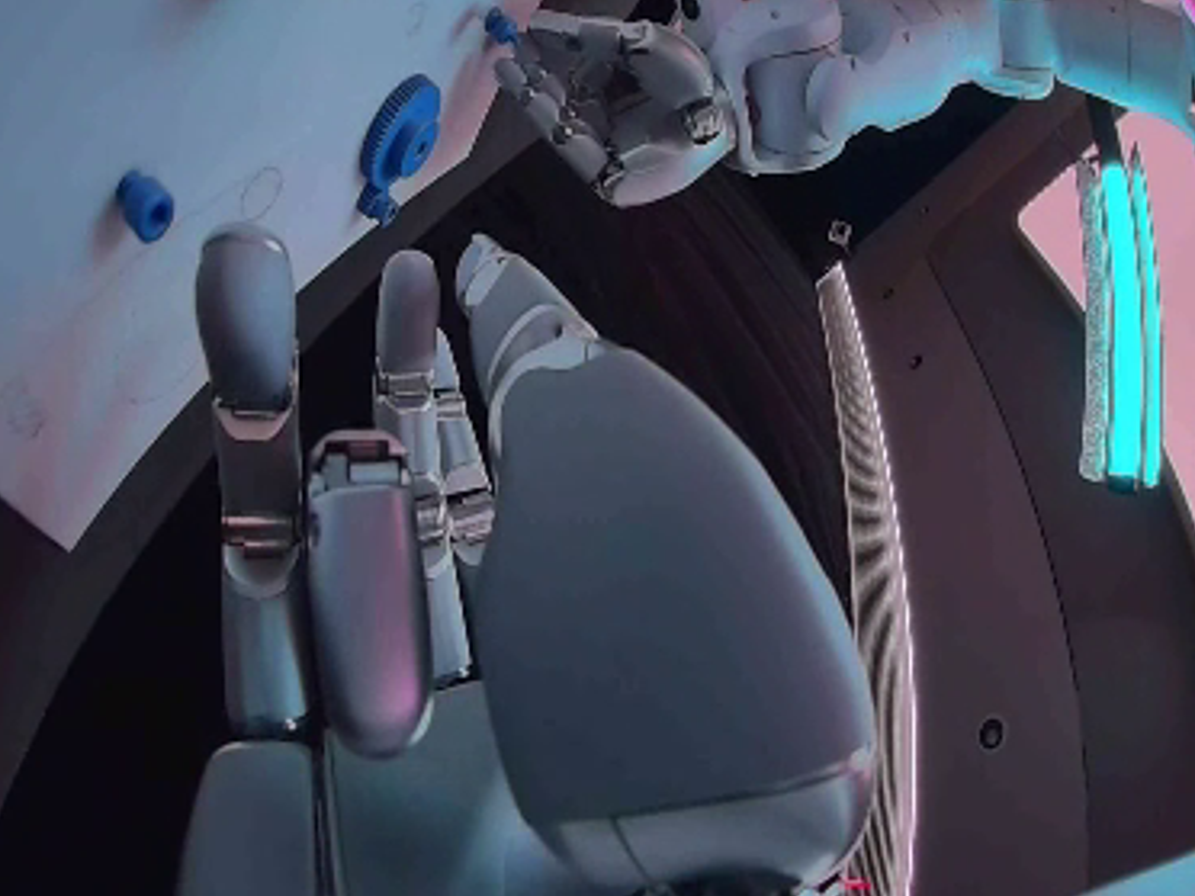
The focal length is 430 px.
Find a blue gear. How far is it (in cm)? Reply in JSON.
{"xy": [403, 133], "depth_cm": 21.7}
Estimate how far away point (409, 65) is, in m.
0.200
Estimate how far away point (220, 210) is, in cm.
13.6
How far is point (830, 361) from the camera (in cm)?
237.3
